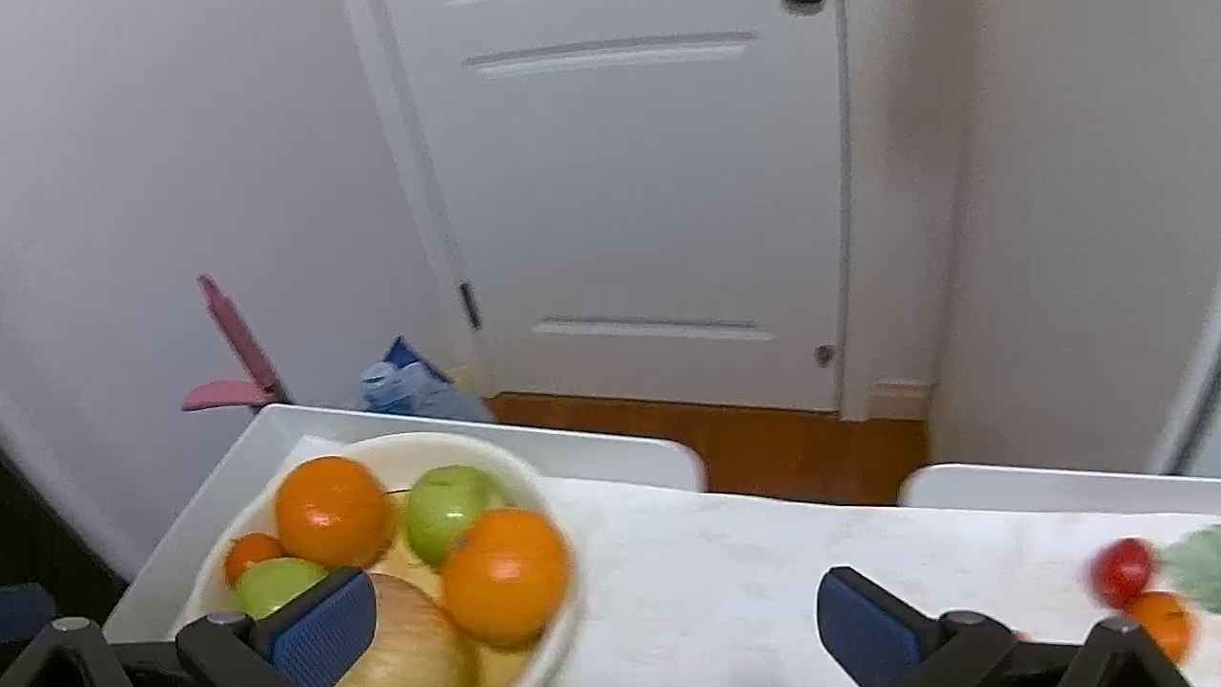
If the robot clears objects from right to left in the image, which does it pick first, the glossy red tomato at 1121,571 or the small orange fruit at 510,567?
The glossy red tomato.
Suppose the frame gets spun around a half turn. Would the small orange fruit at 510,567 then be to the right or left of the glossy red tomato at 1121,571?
Right.
